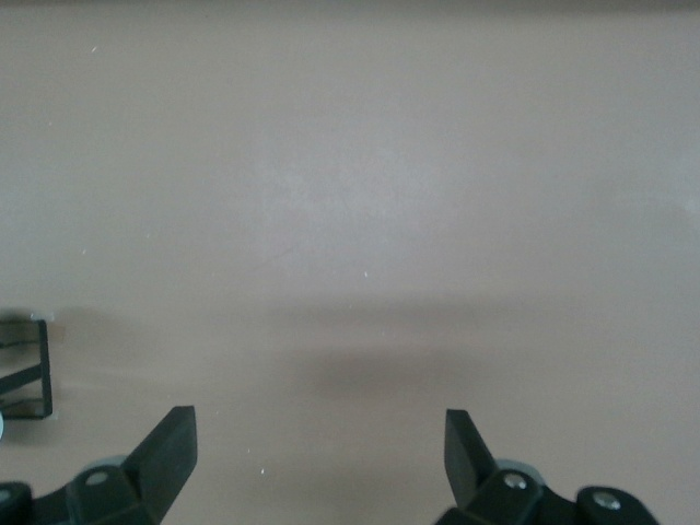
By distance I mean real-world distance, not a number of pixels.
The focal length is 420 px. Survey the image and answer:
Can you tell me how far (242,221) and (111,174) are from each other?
7.14 inches

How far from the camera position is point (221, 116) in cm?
53.6

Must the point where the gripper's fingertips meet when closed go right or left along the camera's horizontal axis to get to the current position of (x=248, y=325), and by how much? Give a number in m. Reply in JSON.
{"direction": "left", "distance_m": 0.124}

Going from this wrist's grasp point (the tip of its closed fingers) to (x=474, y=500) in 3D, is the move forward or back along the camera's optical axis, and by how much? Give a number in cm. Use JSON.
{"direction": "back", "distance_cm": 6.4}

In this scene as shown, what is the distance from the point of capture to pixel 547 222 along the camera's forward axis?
0.54 meters

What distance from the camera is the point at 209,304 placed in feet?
1.80

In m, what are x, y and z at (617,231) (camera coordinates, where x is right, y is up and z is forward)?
(0.337, 0.042, 0.535)

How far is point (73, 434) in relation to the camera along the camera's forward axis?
22.21 inches

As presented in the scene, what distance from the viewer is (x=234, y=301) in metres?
0.55

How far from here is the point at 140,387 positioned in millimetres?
559

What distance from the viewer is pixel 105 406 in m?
0.56

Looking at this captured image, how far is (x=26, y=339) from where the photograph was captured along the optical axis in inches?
21.75

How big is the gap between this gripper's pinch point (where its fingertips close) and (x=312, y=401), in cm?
41.2

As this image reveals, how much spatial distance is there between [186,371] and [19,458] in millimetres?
261

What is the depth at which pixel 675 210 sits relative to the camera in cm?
53.2

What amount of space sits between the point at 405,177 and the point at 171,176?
0.30 metres

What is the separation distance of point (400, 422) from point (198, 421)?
26.8cm

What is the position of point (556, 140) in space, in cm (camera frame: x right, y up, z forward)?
(25.6, 15.6, 53.0)

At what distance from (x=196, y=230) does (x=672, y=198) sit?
60.8 cm

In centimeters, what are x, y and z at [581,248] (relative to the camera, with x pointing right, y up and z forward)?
(29.2, 2.0, 53.7)

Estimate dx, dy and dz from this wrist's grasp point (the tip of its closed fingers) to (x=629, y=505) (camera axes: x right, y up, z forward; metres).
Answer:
(0.072, 0.006, -0.071)

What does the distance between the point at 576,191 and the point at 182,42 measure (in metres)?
0.54
